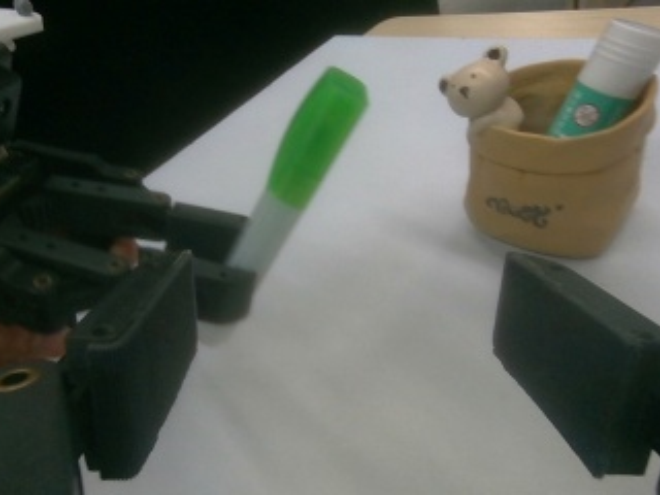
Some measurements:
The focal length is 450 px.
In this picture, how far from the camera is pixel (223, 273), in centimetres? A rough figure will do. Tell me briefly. Measured from the camera, pixel (223, 273) is 16 cm away.
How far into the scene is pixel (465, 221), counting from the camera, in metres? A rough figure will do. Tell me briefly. In this image, the depth of pixel (465, 221) is roughly 0.28 m.
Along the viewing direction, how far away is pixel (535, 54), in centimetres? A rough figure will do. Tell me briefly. Pixel (535, 54) has a depth from the camera of 40 cm.
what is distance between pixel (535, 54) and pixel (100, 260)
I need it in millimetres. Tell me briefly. Going straight from pixel (535, 54) to pixel (100, 260) covers 397 mm.
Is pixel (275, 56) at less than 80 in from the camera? Yep.
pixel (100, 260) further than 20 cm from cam Nope.
